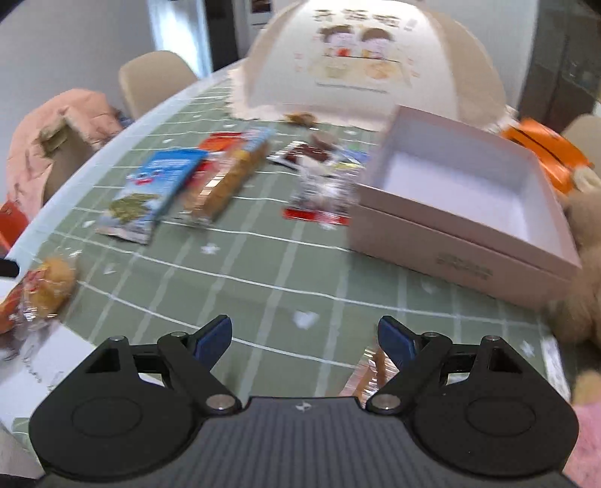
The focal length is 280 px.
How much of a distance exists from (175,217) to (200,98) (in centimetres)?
41.4

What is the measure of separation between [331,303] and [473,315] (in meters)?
0.117

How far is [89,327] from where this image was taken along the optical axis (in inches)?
7.41

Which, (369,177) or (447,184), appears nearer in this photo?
(369,177)

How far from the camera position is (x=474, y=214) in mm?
265

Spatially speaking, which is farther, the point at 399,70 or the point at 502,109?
the point at 502,109

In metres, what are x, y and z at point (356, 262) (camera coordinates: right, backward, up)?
(0.043, -0.230, -0.008)

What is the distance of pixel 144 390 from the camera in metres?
0.052

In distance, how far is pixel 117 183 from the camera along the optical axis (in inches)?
12.97

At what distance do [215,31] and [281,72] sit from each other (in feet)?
11.000

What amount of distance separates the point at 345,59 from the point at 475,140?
247 mm

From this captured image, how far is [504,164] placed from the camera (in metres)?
0.276

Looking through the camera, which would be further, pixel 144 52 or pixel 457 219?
pixel 144 52

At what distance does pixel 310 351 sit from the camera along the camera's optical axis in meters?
0.182

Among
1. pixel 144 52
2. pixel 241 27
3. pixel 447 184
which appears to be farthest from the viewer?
pixel 241 27

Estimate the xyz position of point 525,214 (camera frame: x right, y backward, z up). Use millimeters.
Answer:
(265, -257, 46)

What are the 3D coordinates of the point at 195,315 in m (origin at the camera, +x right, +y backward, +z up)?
(-0.084, -0.201, -0.048)

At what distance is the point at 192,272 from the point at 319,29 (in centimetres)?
43.7

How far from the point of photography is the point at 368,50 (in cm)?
35.9

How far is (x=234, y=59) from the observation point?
3.133m

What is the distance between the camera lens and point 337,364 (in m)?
0.176

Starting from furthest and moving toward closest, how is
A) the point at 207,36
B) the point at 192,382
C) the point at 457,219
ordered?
the point at 207,36 → the point at 457,219 → the point at 192,382

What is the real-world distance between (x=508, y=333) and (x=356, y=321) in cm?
13.1
